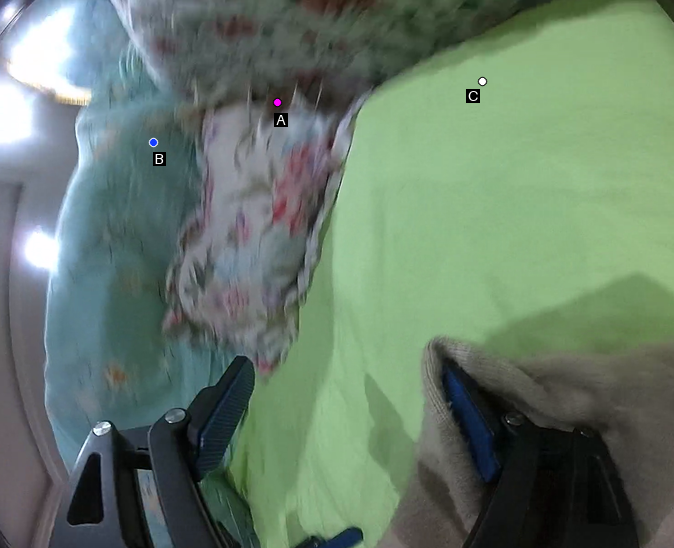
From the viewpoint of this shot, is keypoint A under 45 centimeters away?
yes
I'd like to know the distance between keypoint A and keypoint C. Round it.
26 centimeters
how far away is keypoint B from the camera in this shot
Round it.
34 centimeters
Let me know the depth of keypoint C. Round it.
9 centimeters
